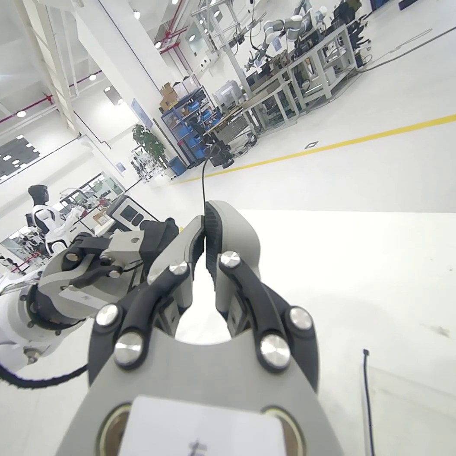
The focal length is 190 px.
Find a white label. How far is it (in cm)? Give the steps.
Location: (161, 426)
Edge pixels: (127, 425), (280, 425)
Size in pixels = 280 - 127 = 153 px
Actual size ~ 3.5 cm
Depth = focal length * actual size / size in pixels = 190 * 3.5 / 153 = 4.3 cm
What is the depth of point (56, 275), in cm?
15.6
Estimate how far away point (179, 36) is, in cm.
577.4
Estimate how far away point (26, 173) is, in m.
5.34
